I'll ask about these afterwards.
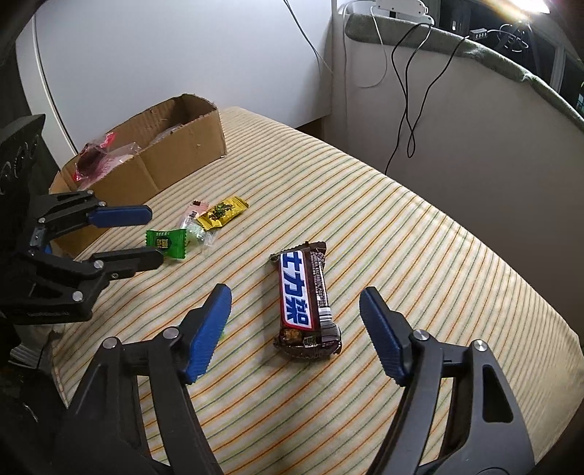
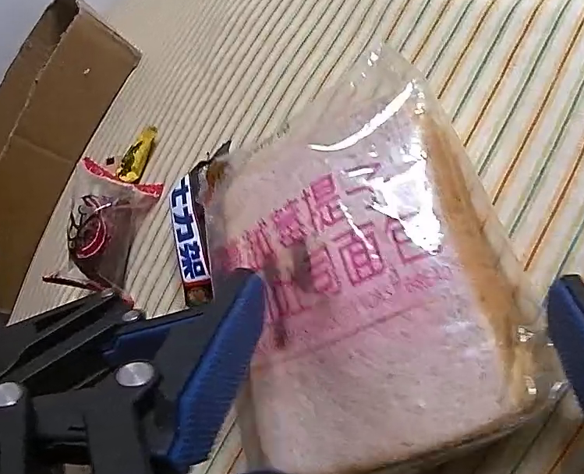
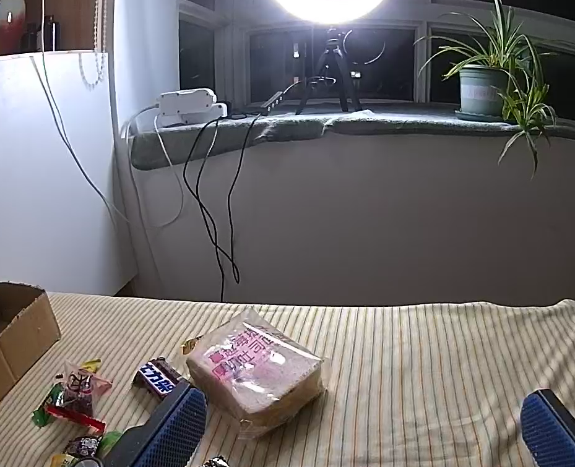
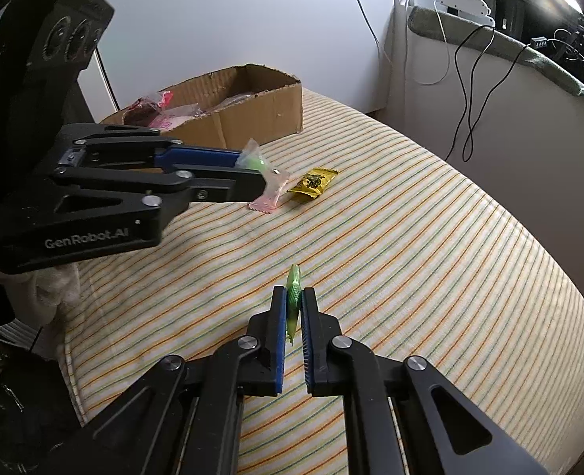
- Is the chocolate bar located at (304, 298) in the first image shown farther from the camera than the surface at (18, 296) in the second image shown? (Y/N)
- N
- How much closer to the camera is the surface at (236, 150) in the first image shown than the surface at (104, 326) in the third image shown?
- 16.4 cm
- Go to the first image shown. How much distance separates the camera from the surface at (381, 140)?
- About 51.9 cm
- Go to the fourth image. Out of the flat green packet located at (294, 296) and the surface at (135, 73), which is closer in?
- The flat green packet located at (294, 296)
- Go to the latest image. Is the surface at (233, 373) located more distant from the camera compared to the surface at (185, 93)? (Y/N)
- N
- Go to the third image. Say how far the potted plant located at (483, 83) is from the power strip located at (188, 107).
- About 59.6 cm
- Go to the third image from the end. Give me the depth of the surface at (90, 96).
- About 32.7 cm
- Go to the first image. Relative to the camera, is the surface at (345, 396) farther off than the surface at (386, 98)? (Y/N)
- N
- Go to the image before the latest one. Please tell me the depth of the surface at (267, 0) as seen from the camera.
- About 126.0 cm
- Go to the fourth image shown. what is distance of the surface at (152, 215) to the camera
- About 7.5 cm
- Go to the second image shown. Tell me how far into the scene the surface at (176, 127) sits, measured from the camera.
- About 26.2 cm
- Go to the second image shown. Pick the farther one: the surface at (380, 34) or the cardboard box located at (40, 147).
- The cardboard box located at (40, 147)
